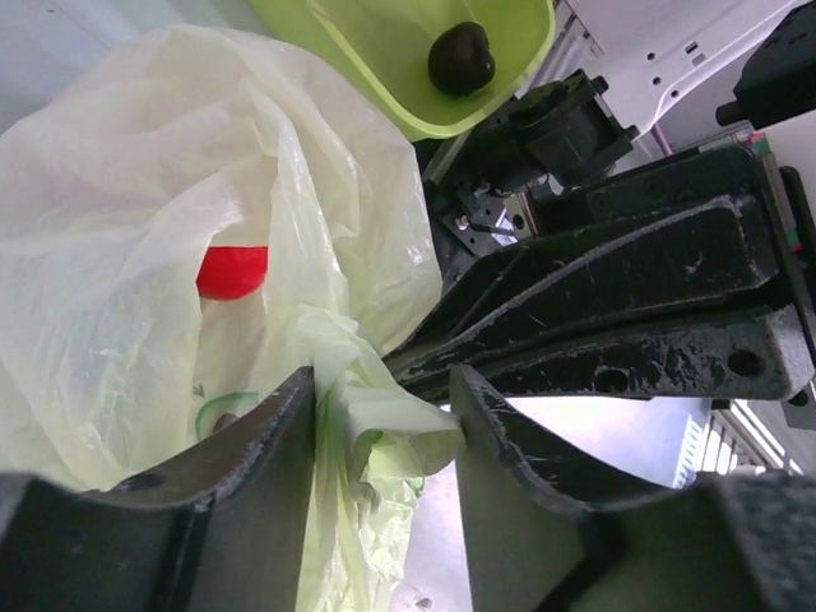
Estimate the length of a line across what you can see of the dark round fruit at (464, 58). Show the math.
Physical size ≈ 5.8 cm
Opposite edges: (429, 69), (490, 51)
Size in pixels = √((490 − 429)² + (69 − 51)²) = 64 px
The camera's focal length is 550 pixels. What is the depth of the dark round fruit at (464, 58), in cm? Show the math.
Depth = focal length × physical size ÷ size in pixels = 550 × 5.8 ÷ 64 = 49.8 cm
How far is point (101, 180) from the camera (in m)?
0.21
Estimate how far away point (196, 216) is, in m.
0.18
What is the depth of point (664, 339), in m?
0.14
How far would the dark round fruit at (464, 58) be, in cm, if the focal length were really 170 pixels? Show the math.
Depth = focal length × physical size ÷ size in pixels = 170 × 5.8 ÷ 64 = 15.4 cm
